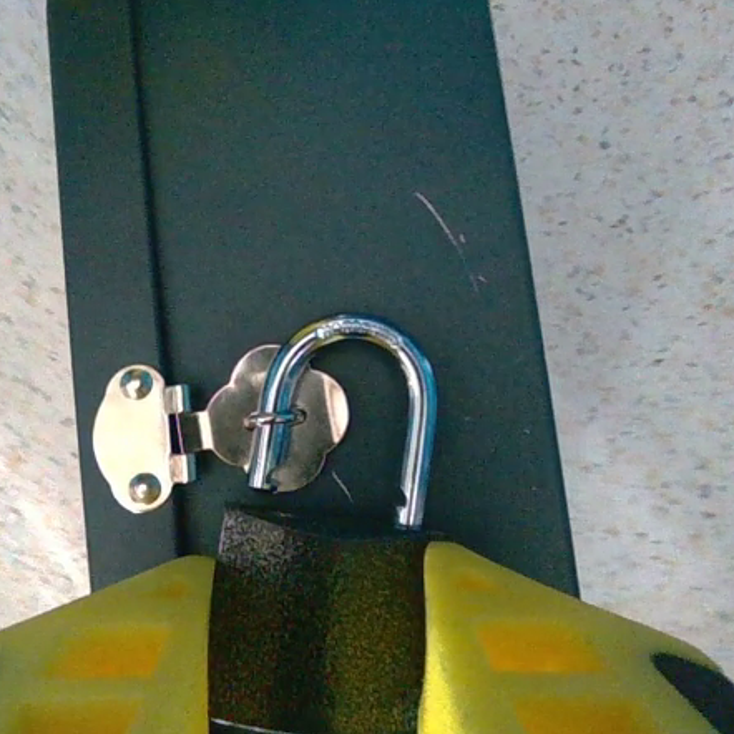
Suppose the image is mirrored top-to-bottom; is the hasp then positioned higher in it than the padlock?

No

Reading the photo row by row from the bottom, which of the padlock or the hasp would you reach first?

The padlock

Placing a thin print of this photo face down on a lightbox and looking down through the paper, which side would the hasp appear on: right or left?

Right

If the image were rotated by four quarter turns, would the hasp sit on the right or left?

Left

